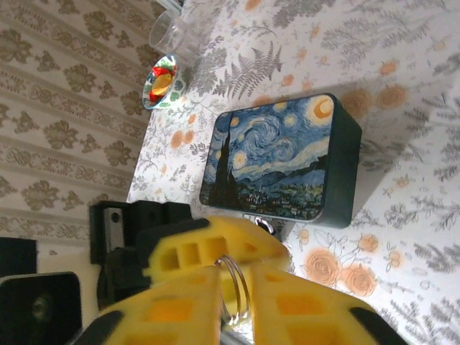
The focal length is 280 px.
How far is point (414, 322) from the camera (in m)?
0.243
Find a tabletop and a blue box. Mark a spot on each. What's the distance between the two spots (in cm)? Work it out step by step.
Tabletop: pixel (402, 87), depth ≈ 30.2 cm
Blue box: pixel (276, 154), depth ≈ 30.0 cm
Offset across the image ≈ 15.7 cm
Depth offset = 30.2 − 30.0 = 0.2 cm
Total distance = √(offset across the image² + depth offset²) = √(15.7² + 0.2²) = 15.7 cm
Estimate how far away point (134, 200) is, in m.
0.642
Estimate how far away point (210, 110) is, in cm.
53.2
